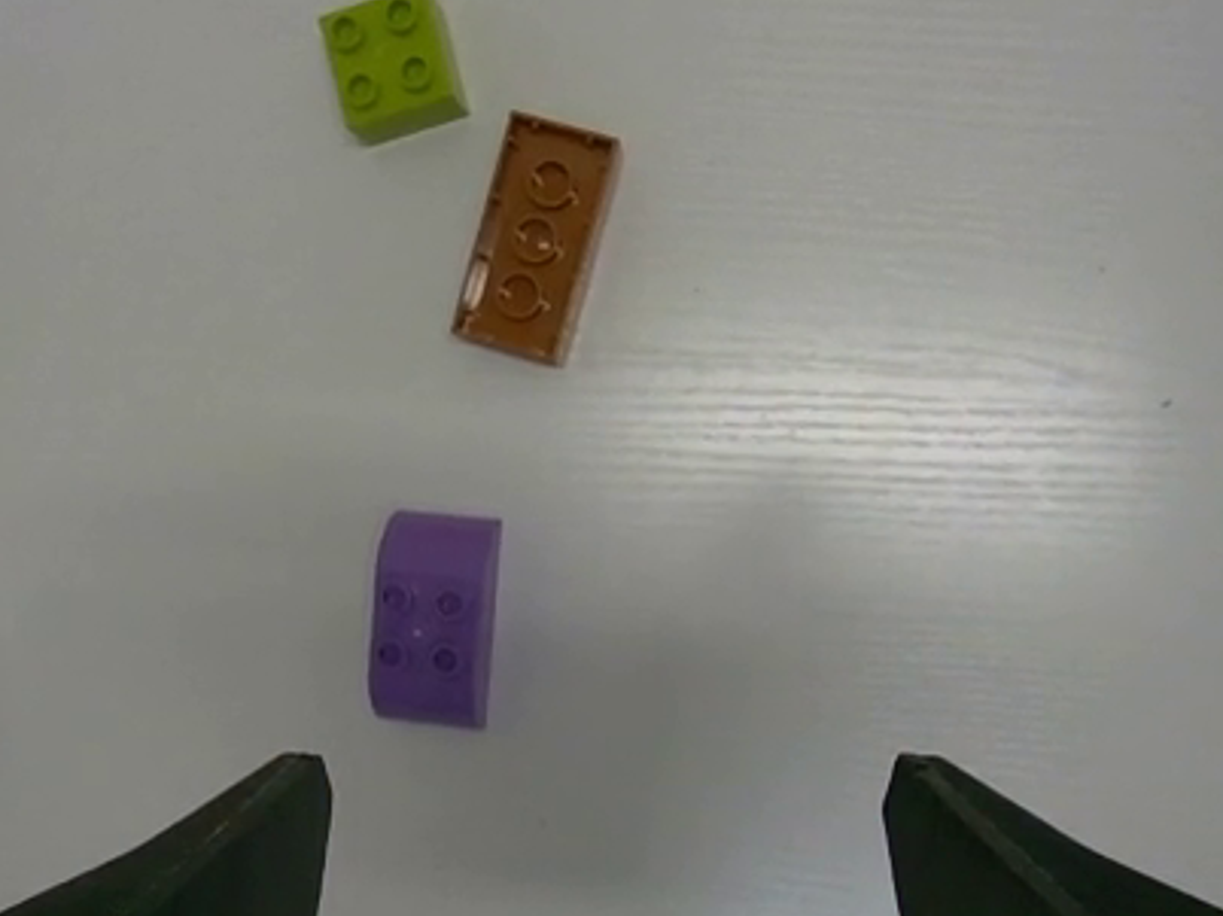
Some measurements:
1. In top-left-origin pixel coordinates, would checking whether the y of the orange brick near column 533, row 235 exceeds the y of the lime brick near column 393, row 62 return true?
yes
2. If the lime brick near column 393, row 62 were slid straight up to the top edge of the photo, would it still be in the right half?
no
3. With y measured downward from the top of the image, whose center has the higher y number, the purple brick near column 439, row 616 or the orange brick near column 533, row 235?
the purple brick
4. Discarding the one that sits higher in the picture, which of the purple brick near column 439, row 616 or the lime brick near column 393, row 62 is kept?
the purple brick
